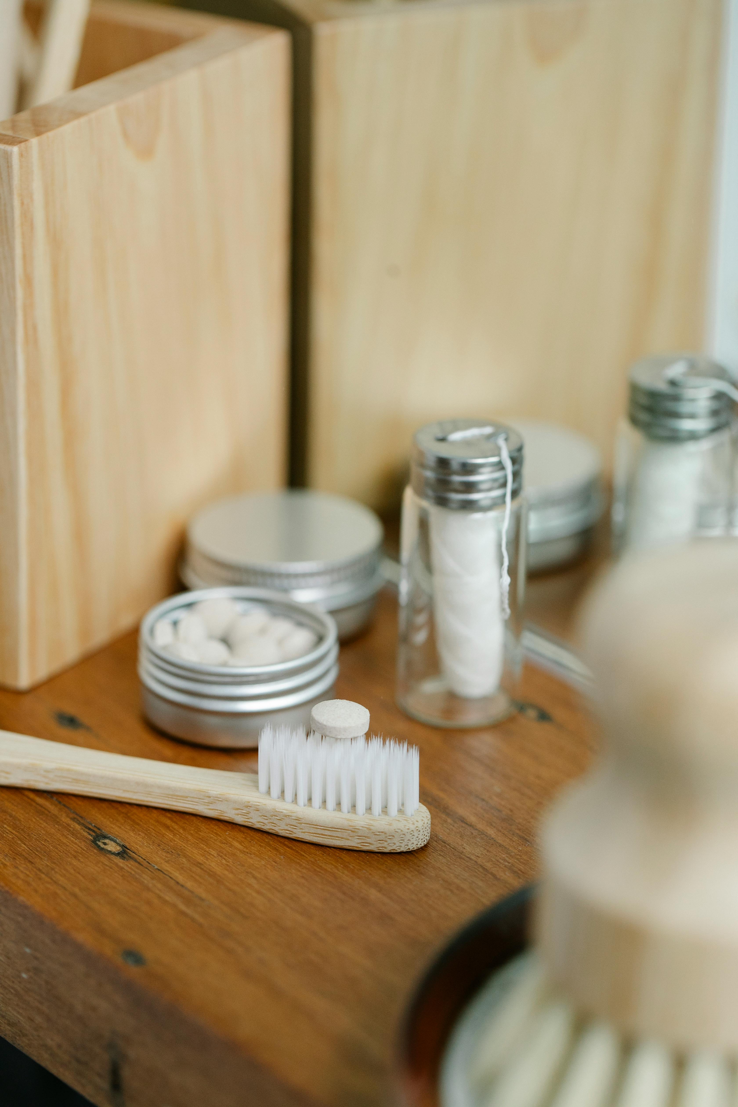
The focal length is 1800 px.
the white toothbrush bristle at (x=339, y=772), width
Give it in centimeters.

Around 1.2cm, I'd say.

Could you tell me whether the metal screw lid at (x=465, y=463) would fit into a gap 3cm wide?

yes

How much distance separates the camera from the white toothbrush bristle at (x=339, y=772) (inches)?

11.9in or so.

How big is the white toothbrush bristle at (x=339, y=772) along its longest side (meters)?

Around 0.027m long.

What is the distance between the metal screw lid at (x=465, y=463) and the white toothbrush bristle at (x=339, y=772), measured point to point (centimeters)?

~6.1cm

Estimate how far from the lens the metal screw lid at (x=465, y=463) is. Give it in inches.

Roughly 12.7in.

